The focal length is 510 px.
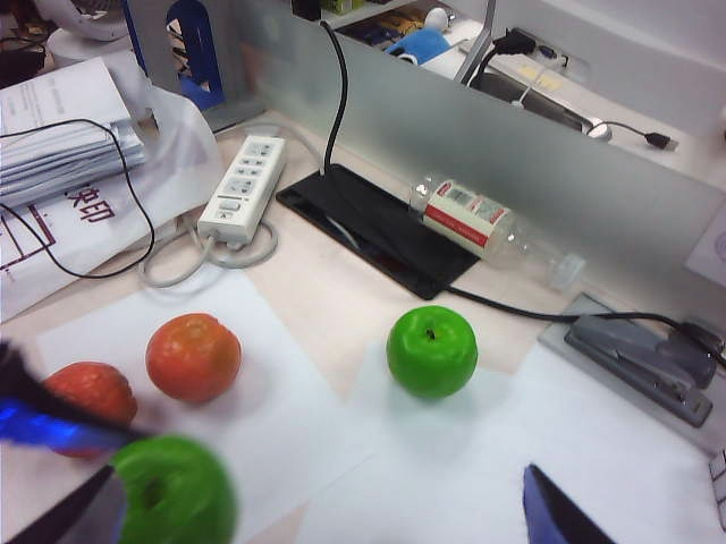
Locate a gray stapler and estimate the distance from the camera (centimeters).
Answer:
[643, 355], 46.6 centimeters

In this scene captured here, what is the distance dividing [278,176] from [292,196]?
39 millimetres

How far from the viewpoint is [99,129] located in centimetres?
63.2

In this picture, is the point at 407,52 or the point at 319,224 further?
the point at 407,52

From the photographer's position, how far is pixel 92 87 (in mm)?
708

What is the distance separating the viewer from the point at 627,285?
54.5 centimetres

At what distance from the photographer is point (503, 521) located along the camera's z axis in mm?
405

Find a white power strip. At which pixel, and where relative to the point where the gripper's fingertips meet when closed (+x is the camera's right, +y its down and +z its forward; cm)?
[239, 187], offset (-14.9, -13.8, 53.4)

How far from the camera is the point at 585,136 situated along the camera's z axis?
490 mm

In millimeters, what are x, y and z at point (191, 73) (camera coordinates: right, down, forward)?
(-299, -331, 869)

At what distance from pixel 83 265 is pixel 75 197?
0.110m

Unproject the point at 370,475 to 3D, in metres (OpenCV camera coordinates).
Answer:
(0.001, 0.170, 0.429)

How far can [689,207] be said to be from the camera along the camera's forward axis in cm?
45.5

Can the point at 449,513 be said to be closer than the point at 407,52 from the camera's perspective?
Yes

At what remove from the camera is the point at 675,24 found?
510 mm

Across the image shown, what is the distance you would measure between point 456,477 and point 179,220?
17.07 inches

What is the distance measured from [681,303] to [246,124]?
2.091 feet

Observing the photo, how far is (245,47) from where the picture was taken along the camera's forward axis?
80.3 cm

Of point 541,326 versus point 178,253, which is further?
point 178,253
